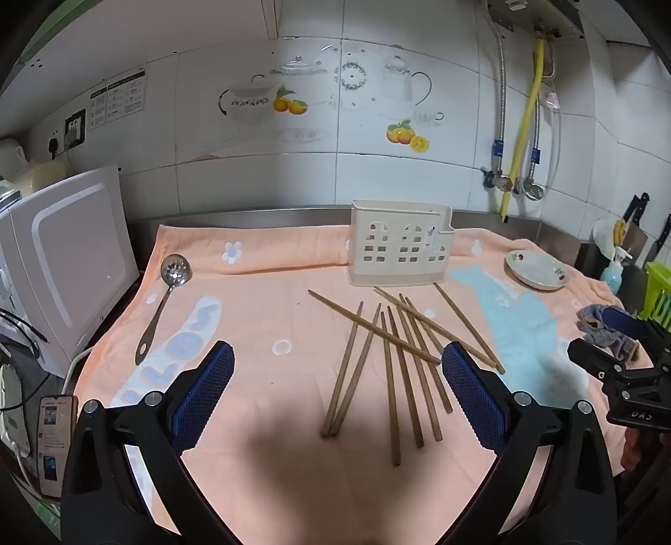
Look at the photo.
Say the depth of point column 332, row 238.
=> Maybe 50.4 cm.
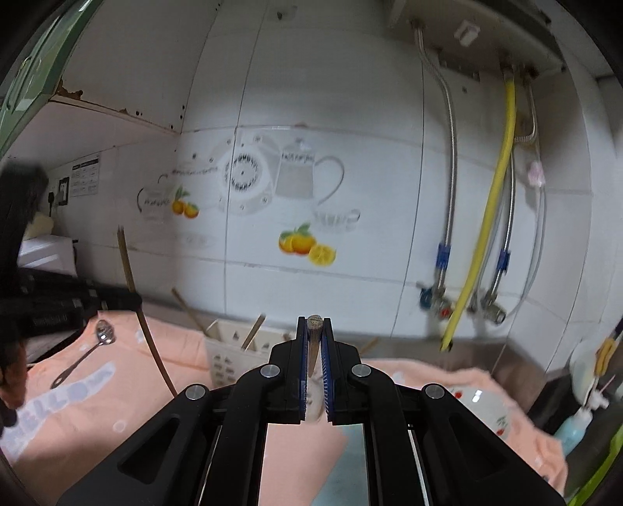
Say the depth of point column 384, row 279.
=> Maybe 41.4 cm.
